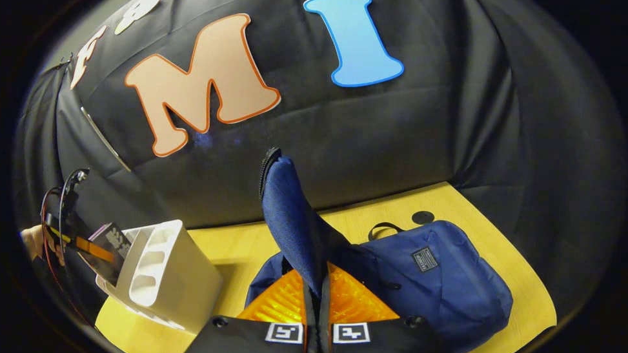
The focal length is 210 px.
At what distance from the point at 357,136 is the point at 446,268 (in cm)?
35.5

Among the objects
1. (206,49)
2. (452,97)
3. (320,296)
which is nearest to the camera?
(320,296)

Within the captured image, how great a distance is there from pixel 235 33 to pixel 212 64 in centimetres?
9.2

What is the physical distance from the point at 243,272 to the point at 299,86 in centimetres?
47.5

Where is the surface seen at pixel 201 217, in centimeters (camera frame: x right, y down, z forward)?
(-35.2, 14.4, 56.7)

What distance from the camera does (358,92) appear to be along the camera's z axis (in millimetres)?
398

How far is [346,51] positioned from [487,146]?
0.485 meters

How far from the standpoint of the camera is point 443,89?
389 millimetres

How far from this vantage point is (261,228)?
0.571 meters

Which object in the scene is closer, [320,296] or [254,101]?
[320,296]

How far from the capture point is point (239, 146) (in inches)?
17.68

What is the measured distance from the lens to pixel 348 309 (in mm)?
81

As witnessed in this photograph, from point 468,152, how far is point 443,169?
0.101 m

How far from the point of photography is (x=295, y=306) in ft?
0.273

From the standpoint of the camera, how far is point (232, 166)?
0.475 metres

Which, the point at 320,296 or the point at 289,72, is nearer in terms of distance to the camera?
the point at 320,296

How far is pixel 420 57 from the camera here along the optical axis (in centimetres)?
35.2

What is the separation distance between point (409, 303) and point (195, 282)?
0.381 meters

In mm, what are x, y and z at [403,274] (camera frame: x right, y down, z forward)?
(148, 184, 284)

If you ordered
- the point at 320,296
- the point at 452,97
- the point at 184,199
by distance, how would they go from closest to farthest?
1. the point at 320,296
2. the point at 452,97
3. the point at 184,199

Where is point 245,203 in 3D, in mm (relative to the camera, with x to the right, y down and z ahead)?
(-188, 84, 542)

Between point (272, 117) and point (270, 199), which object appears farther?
point (272, 117)

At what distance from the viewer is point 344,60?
1.190 feet
